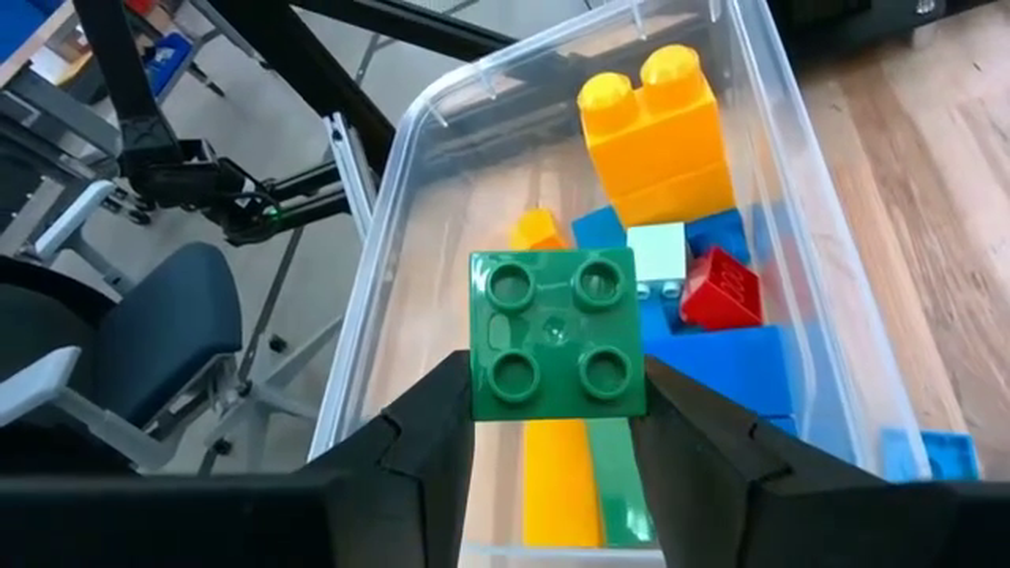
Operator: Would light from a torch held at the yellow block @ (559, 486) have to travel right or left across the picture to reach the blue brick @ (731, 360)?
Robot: right
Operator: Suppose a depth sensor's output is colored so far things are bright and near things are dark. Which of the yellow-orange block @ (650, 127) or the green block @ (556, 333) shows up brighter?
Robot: the yellow-orange block
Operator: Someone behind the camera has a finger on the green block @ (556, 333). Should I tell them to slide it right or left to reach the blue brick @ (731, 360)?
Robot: right
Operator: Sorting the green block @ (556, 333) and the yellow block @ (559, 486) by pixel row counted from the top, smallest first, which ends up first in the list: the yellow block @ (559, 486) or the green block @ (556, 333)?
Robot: the green block
